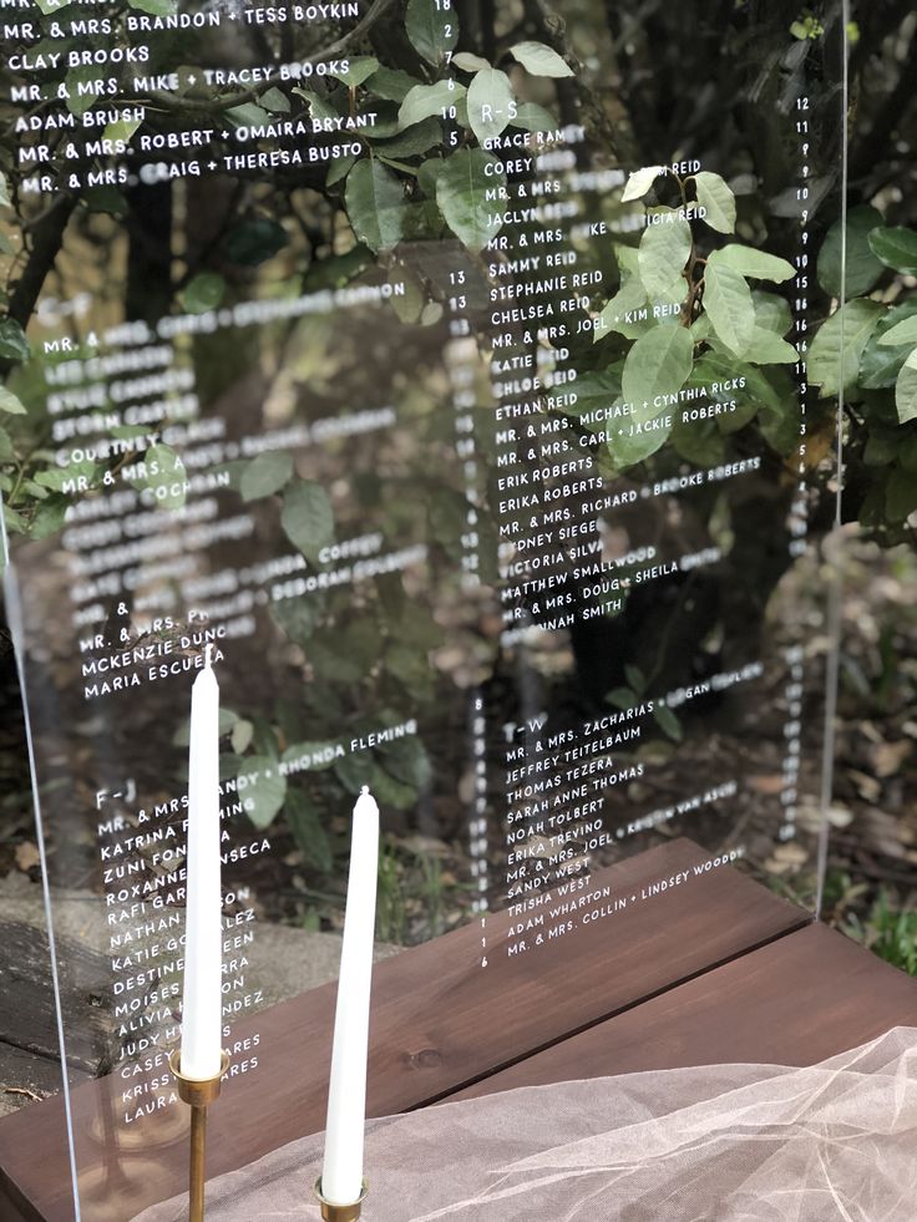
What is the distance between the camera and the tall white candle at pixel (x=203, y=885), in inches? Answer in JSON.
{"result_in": 46.5}
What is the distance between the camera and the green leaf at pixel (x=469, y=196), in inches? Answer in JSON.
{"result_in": 61.3}
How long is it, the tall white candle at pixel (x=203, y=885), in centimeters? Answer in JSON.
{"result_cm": 24.0}
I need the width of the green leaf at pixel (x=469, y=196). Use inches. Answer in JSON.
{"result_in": 2.0}
